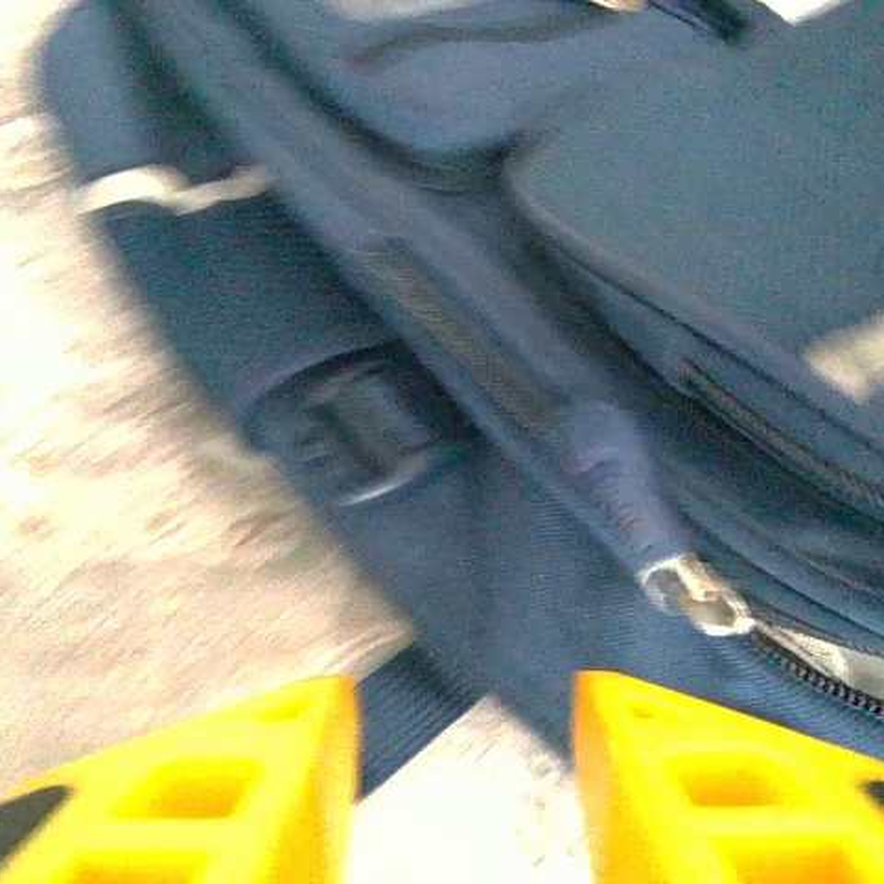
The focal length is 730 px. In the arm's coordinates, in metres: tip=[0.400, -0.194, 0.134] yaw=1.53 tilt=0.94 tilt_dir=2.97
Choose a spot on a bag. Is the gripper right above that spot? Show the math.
Bag: pixel (676, 166)
Going straight down, the gripper lands at: (387, 768)
Error right in the picture ≈ 0.075 m
Error up in the picture ≈ 0.165 m
Picture right, in the arm's axes = (cos(yaw), sin(yaw)) = (cos(1.53), sin(1.53)) = (0.041, 0.999)
Picture up, in the arm's axes = (-sin(yaw), cos(yaw)) = (-0.999, 0.041)
Move = error right × picture right + error up × picture up = 0.075 × (0.041, 0.999) + 0.165 × (-0.999, 0.041) = (-0.162, 0.082) m
New position = tip + move = (0.400, -0.194) + (-0.162, 0.082) = (0.238, -0.112) m
Length of the move = √((-0.162)² + 0.082²) = 0.182 m
Lined up (within 0.02 m)? 0.182 ≥ 0.02, so no
